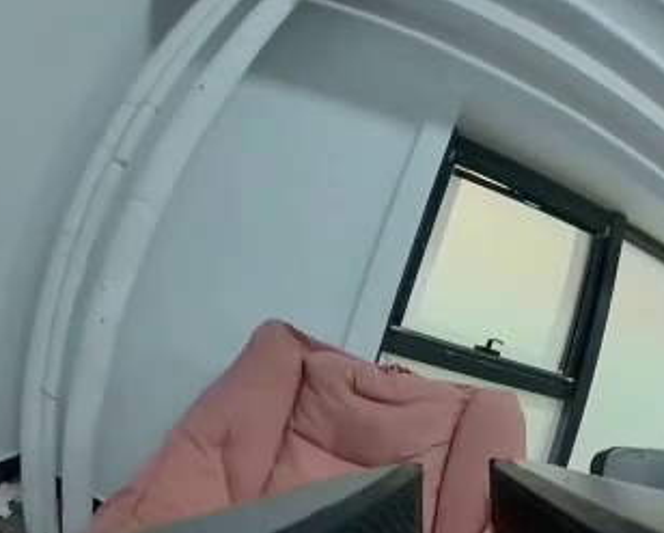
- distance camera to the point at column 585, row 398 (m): 0.99
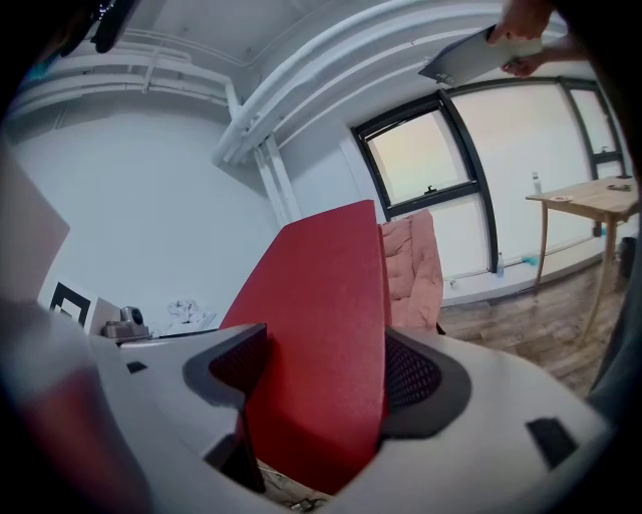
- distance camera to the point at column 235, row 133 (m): 0.94
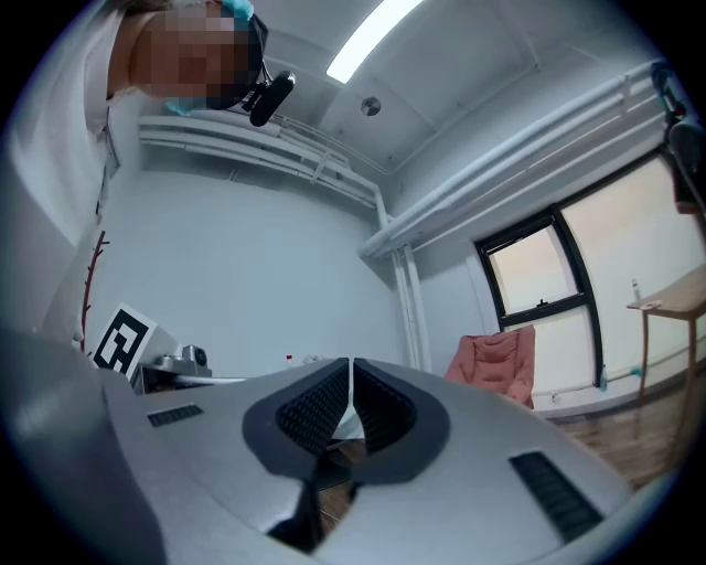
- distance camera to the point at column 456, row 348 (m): 1.43
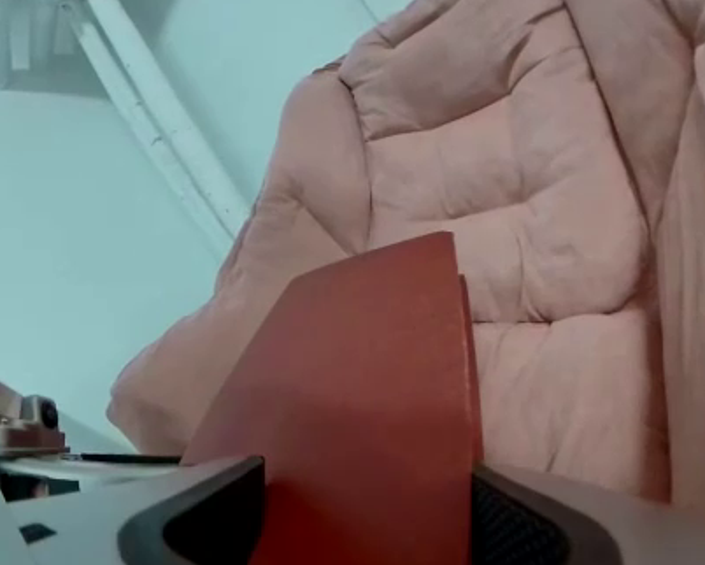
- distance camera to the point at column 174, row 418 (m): 0.22
